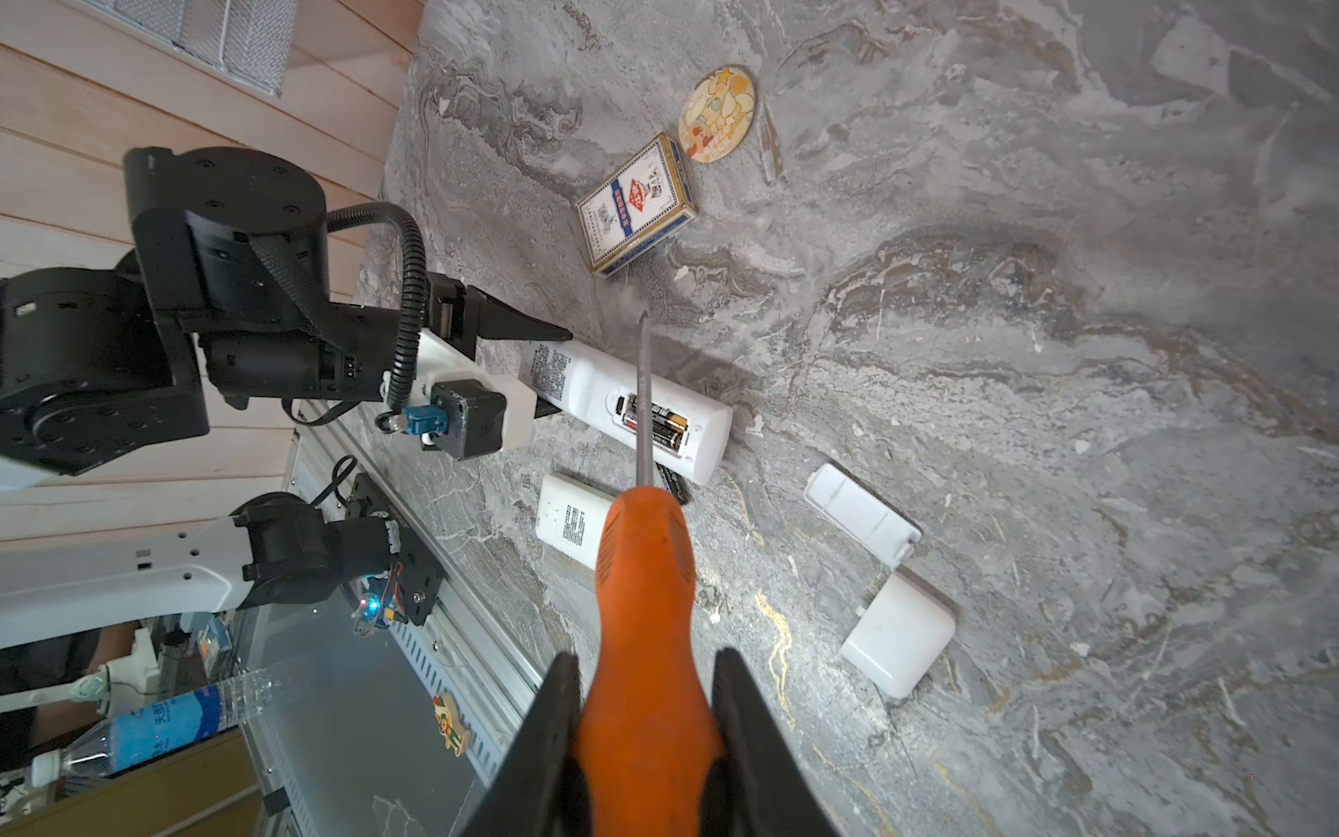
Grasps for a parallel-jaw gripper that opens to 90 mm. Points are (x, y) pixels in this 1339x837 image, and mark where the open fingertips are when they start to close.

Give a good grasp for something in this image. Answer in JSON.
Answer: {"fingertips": [[842, 588], [953, 678]]}

